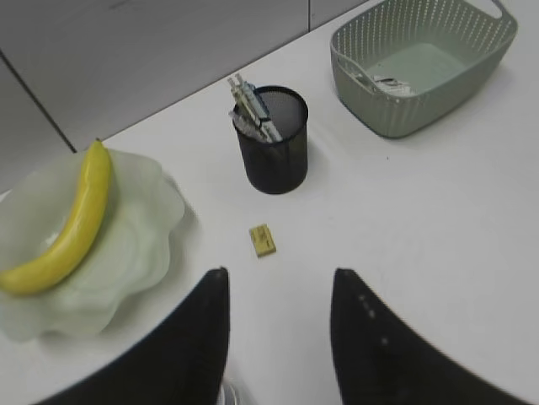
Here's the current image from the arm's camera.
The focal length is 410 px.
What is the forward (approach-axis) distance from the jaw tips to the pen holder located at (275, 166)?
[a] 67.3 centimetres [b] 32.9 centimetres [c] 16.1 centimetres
[b]
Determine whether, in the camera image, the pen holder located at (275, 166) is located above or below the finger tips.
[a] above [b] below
[a]
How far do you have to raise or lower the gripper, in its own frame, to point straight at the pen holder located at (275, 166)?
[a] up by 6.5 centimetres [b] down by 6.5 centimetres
[b]
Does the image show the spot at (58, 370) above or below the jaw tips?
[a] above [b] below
[b]
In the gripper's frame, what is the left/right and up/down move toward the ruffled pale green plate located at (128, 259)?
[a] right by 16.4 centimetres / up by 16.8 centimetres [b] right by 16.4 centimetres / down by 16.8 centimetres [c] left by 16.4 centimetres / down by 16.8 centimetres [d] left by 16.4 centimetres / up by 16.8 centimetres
[c]
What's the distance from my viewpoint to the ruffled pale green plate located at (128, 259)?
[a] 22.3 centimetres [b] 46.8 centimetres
[b]
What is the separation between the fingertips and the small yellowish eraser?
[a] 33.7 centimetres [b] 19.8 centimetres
[a]
